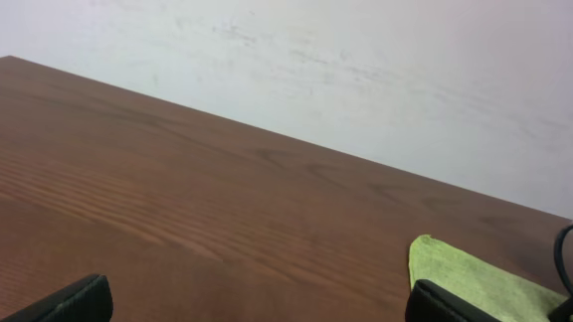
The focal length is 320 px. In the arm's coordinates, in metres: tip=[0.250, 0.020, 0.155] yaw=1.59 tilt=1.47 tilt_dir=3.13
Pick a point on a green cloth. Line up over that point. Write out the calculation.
Green cloth: at (509, 297)
Spot straight below the gripper: below the image
Offset right in the image ≈ 0.355 m
Offset up in the image ≈ 0.187 m
Image right, in the arm's axes = (cos(yaw), sin(yaw)) = (cos(1.59), sin(1.59)) = (-0.019, 1.000)
Image up, in the arm's axes = (-sin(yaw), cos(yaw)) = (-1.000, -0.019)
Move = offset right · image right + offset up · image up = 0.355 · (-0.019, 1.000) + 0.187 · (-1.000, -0.019) = (-0.194, 0.351) m
Goal = tip + move = (0.250, 0.020) + (-0.194, 0.351) = (0.056, 0.371) m
Length of the move = √((-0.194)² + 0.351²) = 0.401 m
Lined up already (within 0.02 m)? 0.401 ≥ 0.02, so no
